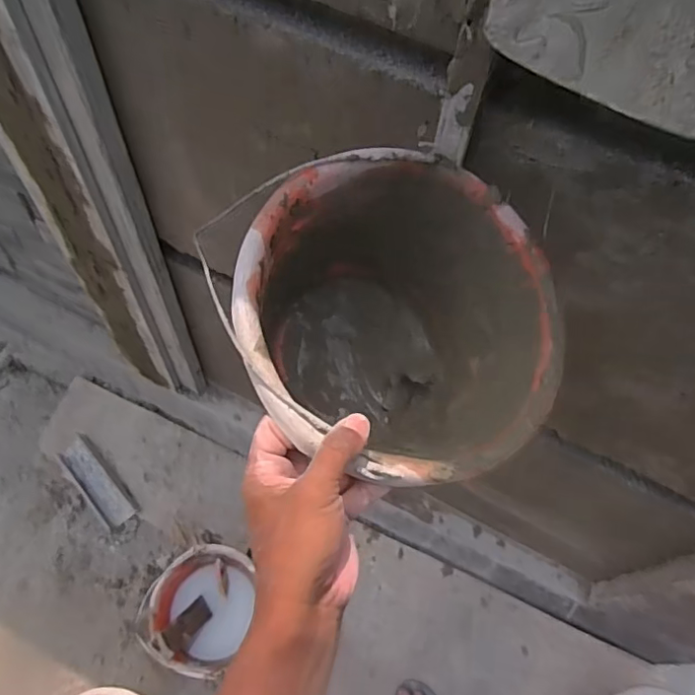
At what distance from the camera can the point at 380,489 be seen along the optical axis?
0.373 meters

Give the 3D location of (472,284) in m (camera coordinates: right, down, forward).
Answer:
(0.108, -0.054, 0.498)

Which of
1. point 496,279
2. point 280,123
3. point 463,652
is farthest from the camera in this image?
point 463,652

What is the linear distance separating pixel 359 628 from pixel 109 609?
0.559 meters

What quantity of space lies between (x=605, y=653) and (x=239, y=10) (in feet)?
4.251

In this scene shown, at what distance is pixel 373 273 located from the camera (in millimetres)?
548

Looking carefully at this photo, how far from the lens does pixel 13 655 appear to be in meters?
1.193

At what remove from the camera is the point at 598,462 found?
0.788 metres

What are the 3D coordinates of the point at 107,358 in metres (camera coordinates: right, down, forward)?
(-0.584, 0.028, 1.403)

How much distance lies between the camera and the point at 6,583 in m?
1.278

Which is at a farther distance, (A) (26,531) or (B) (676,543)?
(A) (26,531)

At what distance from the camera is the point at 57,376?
1.508 m

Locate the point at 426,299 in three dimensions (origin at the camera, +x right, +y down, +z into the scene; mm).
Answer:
(73, -44, 535)

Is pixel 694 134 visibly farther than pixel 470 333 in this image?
No

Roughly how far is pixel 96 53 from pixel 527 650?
127.1 centimetres

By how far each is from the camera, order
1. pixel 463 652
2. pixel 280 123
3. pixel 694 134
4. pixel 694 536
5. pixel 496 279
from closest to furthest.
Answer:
pixel 694 134, pixel 496 279, pixel 280 123, pixel 694 536, pixel 463 652

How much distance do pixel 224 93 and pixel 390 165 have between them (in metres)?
0.248

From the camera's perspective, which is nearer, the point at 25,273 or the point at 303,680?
the point at 303,680

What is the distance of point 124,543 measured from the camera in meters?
1.324

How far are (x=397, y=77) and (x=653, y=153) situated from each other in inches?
8.16

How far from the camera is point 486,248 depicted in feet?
1.564

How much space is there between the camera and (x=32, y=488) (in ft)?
4.555

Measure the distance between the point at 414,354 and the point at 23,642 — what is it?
46.54 inches
